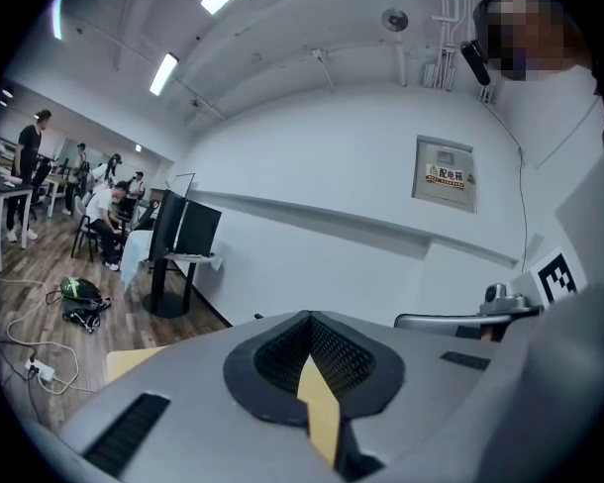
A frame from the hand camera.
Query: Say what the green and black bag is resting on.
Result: the floor
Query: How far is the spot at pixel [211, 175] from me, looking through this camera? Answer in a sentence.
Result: The spot at pixel [211, 175] is at a depth of 2.00 m.
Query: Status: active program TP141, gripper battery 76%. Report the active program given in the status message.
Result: TP141
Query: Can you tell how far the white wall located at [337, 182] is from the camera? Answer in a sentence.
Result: As far as I can tell, the white wall located at [337, 182] is 1.06 m from the camera.
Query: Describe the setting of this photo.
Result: It is an indoor workspace with white walls, a wood-look floor and people around desks.
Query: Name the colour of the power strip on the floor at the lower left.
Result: white
